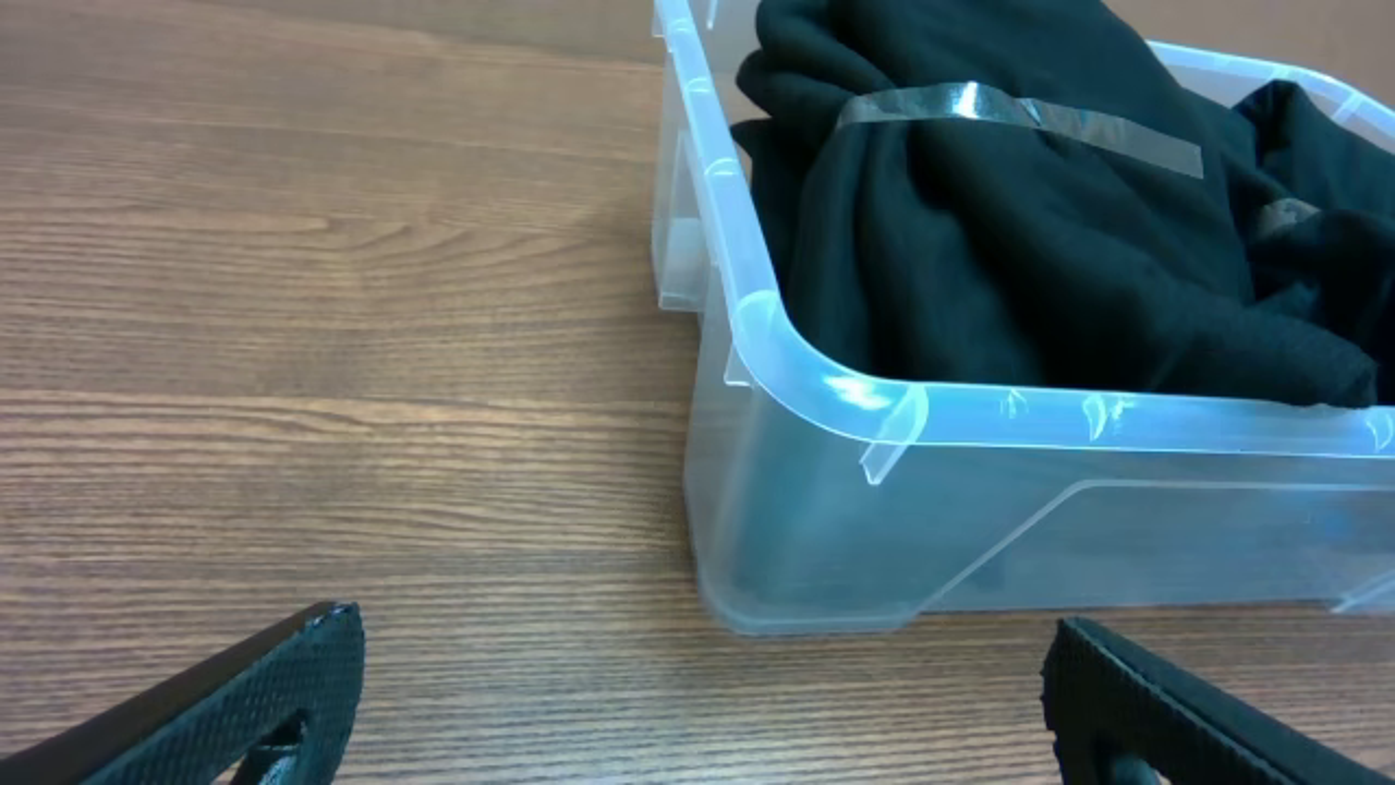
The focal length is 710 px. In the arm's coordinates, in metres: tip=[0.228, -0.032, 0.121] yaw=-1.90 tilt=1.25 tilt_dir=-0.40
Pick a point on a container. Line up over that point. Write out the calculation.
Container: pixel (899, 500)
Where the gripper would land: below the picture
Gap right in the picture: about 0.057 m
Gap up in the picture: about 0.060 m
Picture right, in the arm's axes = (cos(yaw), sin(yaw)) = (cos(-1.90), sin(-1.90)) = (-0.323, -0.946)
Picture up, in the arm's axes = (-sin(yaw), cos(yaw)) = (0.946, -0.323)
Move = gap right * picture right + gap up * picture up = 0.057 * (-0.323, -0.946) + 0.060 * (0.946, -0.323) = (0.038, -0.073) m
New position = tip + move = (0.228, -0.032) + (0.038, -0.073) = (0.266, -0.105) m
Length of the move = sqrt(0.038^2 + (-0.073)^2) = 0.082 m
Lined up before moving (within 0.02 m)? 0.082 >= 0.02, so no
